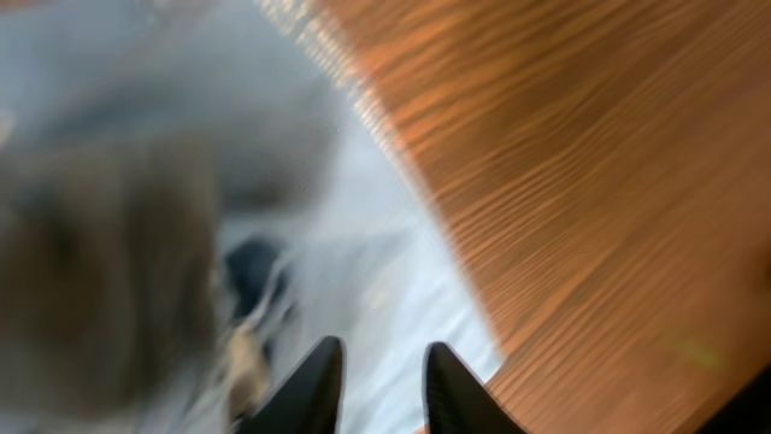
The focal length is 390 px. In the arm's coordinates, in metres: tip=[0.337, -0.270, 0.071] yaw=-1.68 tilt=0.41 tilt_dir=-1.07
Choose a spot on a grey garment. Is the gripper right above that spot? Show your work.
Grey garment: at (196, 70)
Going straight down, the gripper lands at: (328, 266)
Gap right in the image ≈ -0.043 m
Gap up in the image ≈ 0.074 m
Image right, in the arm's axes = (cos(yaw), sin(yaw)) = (cos(-1.68), sin(-1.68)) = (-0.109, -0.994)
Image up, in the arm's axes = (-sin(yaw), cos(yaw)) = (0.994, -0.109)
Move = gap right · image right + gap up · image up = -0.043 · (-0.109, -0.994) + 0.074 · (0.994, -0.109) = (0.078, 0.035) m
Goal = tip + move = (0.337, -0.270) + (0.078, 0.035) = (0.415, -0.235) m
Distance to move = √(0.078² + 0.035²) = 0.085 m
Lined up (within 0.02 m)? 0.085 ≥ 0.02, so no
